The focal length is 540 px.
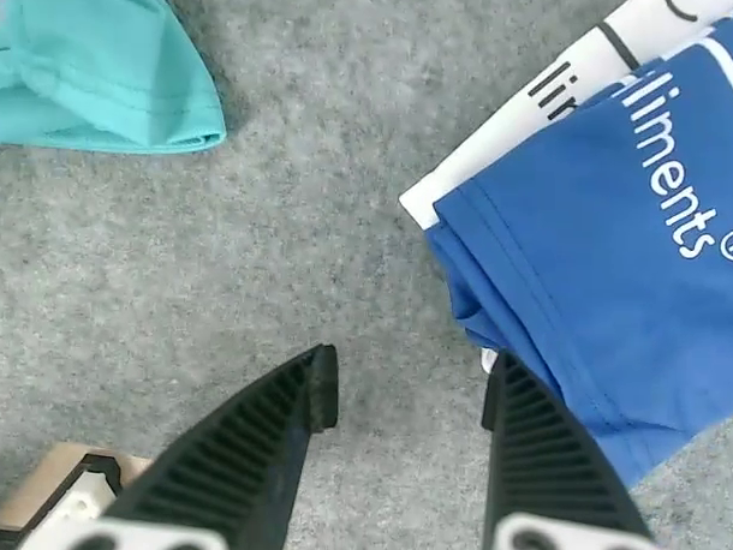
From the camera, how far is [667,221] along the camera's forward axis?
210 millimetres

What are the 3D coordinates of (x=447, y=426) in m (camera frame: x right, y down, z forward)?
(0.041, 0.076, 0.270)

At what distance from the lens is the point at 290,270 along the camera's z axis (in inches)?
9.49

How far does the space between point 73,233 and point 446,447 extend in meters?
0.20

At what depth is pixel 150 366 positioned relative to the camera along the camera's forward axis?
0.815 ft

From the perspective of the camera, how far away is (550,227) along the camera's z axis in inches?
7.92

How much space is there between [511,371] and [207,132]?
145 millimetres

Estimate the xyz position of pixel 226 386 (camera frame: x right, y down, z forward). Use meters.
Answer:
(-0.065, 0.051, 0.252)

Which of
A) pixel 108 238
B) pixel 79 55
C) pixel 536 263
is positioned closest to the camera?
pixel 79 55

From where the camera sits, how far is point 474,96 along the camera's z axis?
0.22 m

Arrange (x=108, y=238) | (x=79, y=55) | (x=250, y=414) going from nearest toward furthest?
(x=250, y=414) → (x=79, y=55) → (x=108, y=238)

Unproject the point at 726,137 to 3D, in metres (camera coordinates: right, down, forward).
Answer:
(0.133, -0.051, 0.198)

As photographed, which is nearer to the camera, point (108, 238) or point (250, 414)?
point (250, 414)

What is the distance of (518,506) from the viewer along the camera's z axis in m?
0.08

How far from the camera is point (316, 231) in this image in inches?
9.33

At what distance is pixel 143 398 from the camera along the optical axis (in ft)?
0.83

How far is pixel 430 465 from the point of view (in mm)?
275

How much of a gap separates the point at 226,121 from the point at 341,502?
19.3 cm

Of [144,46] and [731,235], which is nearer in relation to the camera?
[144,46]

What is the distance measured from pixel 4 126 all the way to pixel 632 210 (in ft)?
0.77

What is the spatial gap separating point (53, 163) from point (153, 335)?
8.2cm

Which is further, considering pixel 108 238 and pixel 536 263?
pixel 108 238

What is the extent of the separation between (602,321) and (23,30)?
22.6cm
